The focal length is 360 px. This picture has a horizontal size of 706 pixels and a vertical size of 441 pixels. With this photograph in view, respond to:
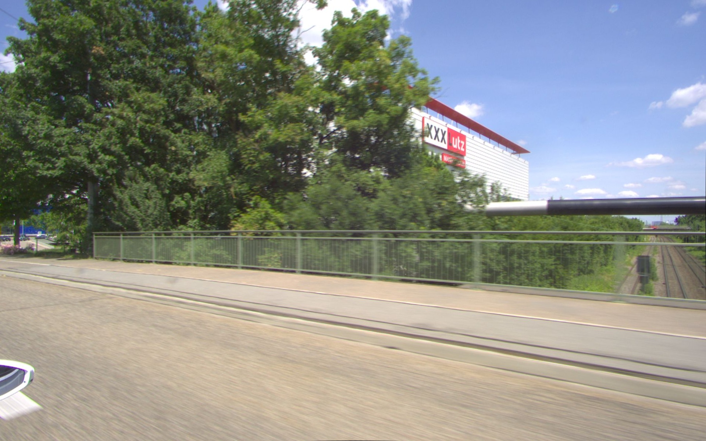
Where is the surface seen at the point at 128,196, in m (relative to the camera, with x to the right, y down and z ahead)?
(-9.44, -1.26, 15.16)

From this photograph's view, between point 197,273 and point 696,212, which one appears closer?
point 197,273

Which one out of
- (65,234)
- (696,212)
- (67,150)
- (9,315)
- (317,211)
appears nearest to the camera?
(9,315)

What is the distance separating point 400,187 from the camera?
14.5 m

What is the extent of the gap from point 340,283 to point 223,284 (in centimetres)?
266

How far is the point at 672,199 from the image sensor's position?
63.1 feet

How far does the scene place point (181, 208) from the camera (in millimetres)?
17829

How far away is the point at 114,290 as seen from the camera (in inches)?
328

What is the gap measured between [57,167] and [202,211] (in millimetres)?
6601

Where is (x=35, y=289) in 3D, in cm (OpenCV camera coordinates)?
(-763, 143, 868)

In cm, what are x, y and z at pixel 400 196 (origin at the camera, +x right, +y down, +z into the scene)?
(170, -109, 1304)

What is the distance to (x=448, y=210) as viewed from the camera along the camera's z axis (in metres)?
13.5

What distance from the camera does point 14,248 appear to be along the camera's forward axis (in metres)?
21.9

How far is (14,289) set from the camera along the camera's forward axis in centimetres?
860

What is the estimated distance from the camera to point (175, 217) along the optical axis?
1845cm

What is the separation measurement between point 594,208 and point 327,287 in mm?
19687

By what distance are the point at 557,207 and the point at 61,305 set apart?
23409 mm

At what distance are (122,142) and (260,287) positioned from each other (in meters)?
13.9

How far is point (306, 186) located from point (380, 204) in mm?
4303

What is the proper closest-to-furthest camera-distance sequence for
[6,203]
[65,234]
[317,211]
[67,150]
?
1. [317,211]
2. [67,150]
3. [6,203]
4. [65,234]

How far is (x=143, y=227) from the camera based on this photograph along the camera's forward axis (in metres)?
15.1

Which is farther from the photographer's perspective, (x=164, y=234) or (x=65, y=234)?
(x=65, y=234)
